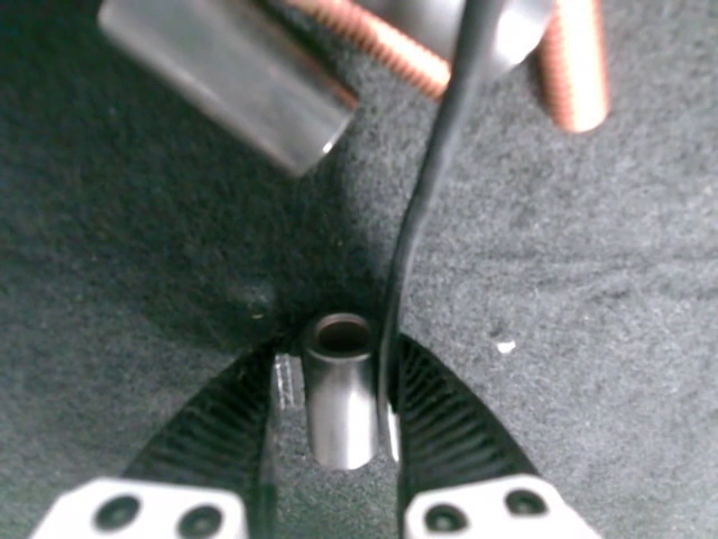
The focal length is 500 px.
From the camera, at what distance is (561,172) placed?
0.132 m

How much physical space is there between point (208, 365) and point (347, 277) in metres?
0.054

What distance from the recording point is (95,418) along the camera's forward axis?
170 millimetres

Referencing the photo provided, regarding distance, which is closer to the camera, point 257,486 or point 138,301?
point 257,486

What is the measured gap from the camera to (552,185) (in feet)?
0.438

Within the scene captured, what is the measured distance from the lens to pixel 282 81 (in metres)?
0.096

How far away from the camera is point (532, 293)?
15.1cm

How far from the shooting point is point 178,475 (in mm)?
82

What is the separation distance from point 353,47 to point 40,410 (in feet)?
0.499

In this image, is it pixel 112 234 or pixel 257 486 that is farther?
pixel 112 234

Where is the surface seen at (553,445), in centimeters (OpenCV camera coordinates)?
(6.6, 6.5, 18.8)

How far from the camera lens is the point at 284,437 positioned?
0.541 ft

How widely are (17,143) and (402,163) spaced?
0.092 metres

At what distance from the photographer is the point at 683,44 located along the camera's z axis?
11.7cm

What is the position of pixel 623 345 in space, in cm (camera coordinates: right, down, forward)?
(8.0, 2.4, 16.3)

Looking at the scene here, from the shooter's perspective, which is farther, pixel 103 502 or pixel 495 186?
pixel 495 186

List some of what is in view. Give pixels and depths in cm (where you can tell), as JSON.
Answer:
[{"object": "black cable", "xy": [433, 190]}, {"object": "sleeve", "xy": [340, 393], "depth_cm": 11.8}]

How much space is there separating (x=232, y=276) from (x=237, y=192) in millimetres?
26
